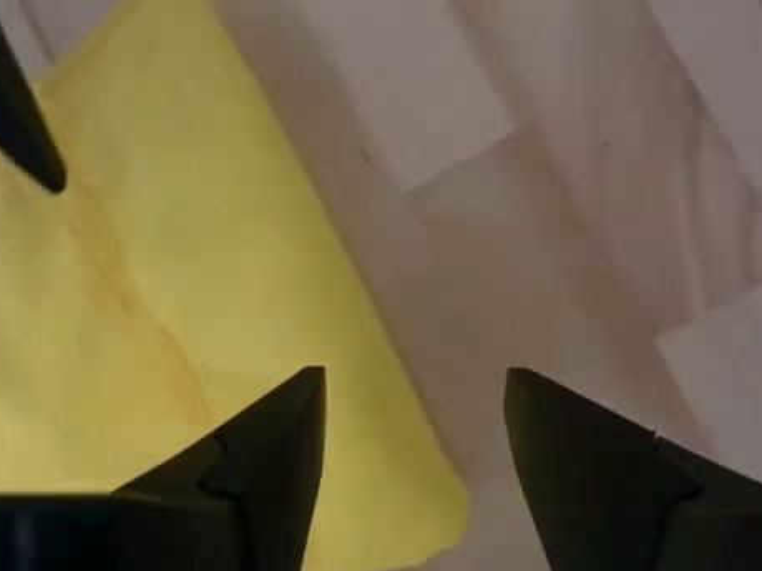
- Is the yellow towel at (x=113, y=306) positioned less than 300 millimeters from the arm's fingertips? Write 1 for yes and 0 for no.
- 1
